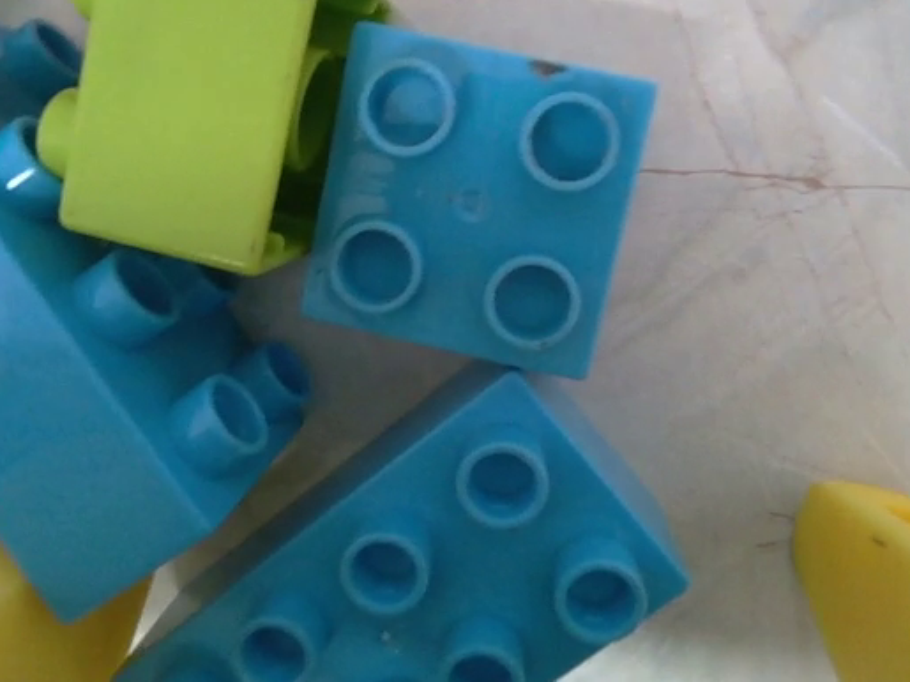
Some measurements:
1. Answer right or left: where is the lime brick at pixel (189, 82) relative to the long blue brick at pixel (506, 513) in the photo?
Left.
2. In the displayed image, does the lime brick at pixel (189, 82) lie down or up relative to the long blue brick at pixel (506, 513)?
Up.
